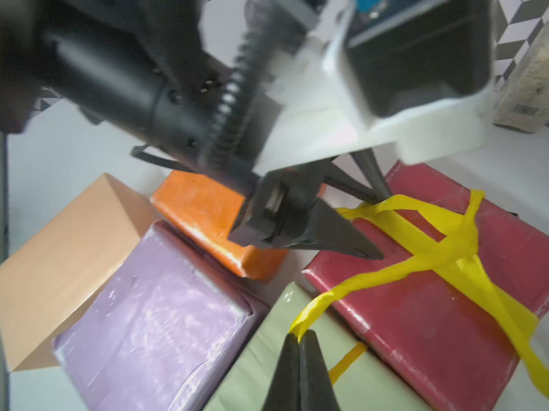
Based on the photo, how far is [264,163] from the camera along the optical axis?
4.21 inches

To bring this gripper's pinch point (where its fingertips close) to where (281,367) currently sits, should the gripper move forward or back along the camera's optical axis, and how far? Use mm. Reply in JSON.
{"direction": "back", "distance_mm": 26}

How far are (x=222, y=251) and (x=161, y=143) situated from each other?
110 millimetres

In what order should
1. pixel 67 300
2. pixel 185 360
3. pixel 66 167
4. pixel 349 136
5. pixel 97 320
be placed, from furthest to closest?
pixel 66 167 → pixel 67 300 → pixel 97 320 → pixel 185 360 → pixel 349 136

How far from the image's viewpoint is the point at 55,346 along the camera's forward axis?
206mm

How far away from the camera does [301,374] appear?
7.0 cm

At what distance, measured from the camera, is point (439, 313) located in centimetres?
15.2

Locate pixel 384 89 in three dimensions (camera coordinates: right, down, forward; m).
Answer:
(0.032, -0.032, 0.068)

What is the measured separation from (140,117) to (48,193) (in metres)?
0.440

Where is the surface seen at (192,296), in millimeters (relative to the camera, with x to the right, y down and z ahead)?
(-69, 73, 196)

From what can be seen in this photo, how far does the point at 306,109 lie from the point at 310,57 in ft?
0.050

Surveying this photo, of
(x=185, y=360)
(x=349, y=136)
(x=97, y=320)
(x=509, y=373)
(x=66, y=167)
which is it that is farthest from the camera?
(x=66, y=167)

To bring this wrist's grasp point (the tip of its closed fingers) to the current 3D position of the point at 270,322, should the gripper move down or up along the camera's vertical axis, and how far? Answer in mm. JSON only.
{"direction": "down", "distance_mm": 38}

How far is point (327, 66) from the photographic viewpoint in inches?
2.64

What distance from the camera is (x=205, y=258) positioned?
0.722 ft

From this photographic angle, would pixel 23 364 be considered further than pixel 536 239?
Yes

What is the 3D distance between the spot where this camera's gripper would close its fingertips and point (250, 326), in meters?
0.104

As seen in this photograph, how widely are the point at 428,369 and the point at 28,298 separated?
37.7 cm

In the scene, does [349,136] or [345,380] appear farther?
[345,380]

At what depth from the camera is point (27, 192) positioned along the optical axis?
41.4cm

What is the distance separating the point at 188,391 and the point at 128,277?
4.26 inches

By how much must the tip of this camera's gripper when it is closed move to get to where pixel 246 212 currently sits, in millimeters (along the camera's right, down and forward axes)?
(-16, -49, 18)

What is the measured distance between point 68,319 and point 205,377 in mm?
166

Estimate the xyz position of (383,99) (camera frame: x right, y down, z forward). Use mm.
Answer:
(33, -30, 70)

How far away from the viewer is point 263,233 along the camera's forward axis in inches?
4.49

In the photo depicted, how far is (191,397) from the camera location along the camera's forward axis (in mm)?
170

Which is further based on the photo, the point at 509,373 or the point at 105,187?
the point at 105,187
